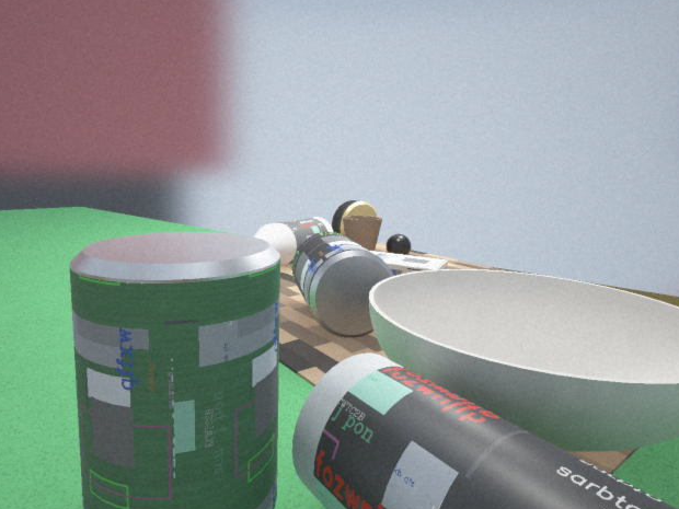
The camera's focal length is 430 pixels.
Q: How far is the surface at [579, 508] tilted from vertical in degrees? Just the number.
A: 72
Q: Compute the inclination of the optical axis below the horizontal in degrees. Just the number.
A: 11
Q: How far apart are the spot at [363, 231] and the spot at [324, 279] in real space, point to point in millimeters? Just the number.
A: 328
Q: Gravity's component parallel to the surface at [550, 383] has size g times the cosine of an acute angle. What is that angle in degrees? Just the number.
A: 4
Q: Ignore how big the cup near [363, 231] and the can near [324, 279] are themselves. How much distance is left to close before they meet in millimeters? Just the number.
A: 201
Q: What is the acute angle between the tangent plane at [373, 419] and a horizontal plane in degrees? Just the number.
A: 38
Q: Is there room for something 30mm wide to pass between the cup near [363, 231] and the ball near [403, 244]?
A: no
